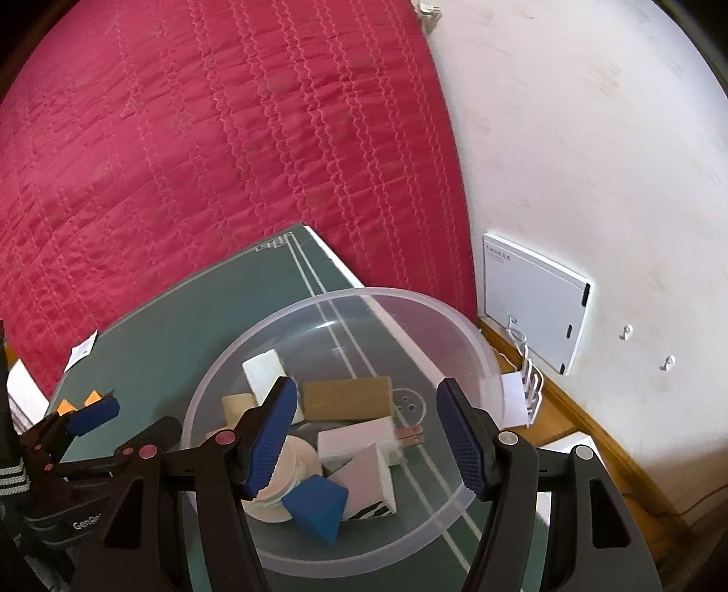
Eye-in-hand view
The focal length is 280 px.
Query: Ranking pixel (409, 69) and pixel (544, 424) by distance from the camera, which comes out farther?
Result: pixel (544, 424)
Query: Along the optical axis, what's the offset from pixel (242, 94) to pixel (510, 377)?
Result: approx. 423 mm
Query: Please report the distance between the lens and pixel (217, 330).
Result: approx. 340 mm
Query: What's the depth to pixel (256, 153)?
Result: approx. 545 mm
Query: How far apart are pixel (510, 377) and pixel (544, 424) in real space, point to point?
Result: approx. 221 mm
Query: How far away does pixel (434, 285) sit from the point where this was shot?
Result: approx. 895 mm
